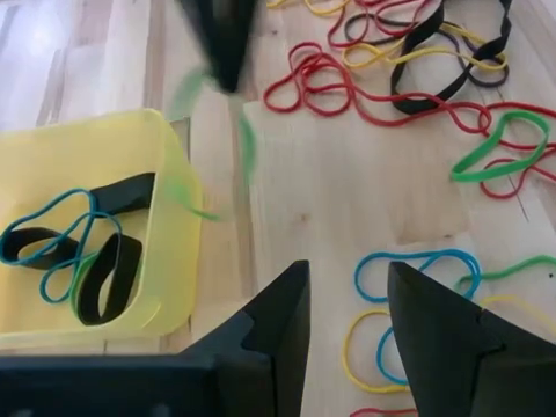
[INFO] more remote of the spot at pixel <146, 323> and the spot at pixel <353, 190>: the spot at pixel <353, 190>
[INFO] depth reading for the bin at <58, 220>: 11 inches
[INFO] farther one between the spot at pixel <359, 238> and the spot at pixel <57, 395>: the spot at pixel <359, 238>
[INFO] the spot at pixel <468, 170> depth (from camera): 9 inches
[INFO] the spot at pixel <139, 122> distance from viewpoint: 9 inches
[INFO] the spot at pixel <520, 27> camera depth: 10 inches
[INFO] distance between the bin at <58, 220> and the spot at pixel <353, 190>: 9 inches
